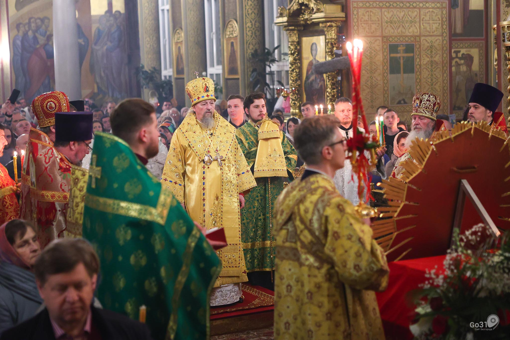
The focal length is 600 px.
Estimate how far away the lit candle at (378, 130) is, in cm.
504.7
